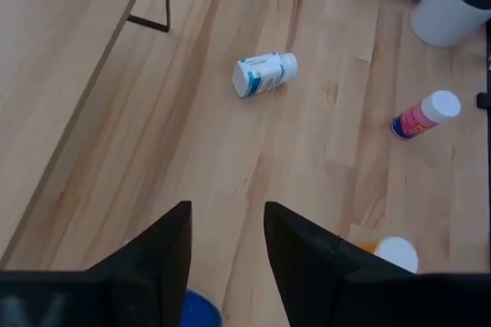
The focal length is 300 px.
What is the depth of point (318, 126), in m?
0.428
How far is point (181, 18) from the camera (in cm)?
46.4
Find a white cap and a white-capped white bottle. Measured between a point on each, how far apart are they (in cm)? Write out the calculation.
White cap: at (395, 250), depth ≈ 31.5 cm
White-capped white bottle: at (263, 71), depth ≈ 38.8 cm
Gap in the image plane ≈ 25.2 cm
Depth gap = 38.8 - 31.5 = 7.3 cm
Distance = √(gap in the image plane² + depth gap²) = √(25.2² + 7.3²) = 26.2 cm
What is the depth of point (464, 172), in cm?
42.7
